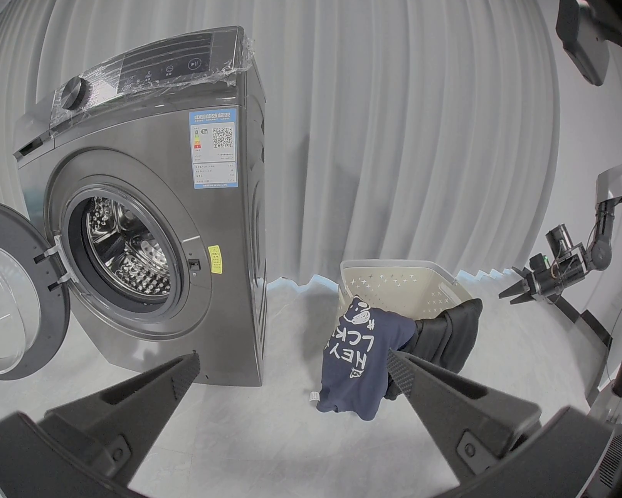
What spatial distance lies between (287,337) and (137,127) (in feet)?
2.575

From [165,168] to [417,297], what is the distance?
0.834 meters

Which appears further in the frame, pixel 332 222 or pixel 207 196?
pixel 332 222

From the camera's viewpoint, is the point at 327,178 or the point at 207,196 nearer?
the point at 207,196

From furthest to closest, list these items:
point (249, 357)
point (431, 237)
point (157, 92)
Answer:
point (431, 237)
point (249, 357)
point (157, 92)

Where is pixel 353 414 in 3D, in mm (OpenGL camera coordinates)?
(142, -496, -496)

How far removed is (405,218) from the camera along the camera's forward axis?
3.325 ft

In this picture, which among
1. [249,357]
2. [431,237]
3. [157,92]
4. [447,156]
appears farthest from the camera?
[431,237]

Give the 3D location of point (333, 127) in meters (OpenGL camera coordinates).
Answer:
(0.105, 0.521, -0.788)

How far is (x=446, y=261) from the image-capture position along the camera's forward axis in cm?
118.8

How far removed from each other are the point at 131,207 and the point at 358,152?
79.6 centimetres

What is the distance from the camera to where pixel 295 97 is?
687mm

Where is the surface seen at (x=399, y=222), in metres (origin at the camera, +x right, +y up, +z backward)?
(0.458, 0.136, -1.006)

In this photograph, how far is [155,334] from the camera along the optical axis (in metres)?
0.394

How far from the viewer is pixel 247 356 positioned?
1.470ft

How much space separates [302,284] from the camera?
1.049m

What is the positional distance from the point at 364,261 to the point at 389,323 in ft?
0.872

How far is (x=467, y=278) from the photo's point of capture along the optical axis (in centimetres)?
125.8

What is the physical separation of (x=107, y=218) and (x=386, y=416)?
3.710ft

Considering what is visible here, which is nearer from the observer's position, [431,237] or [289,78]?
[289,78]

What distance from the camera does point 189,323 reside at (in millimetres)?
382

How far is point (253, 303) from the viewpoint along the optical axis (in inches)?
15.31

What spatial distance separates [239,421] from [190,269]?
47.6 cm
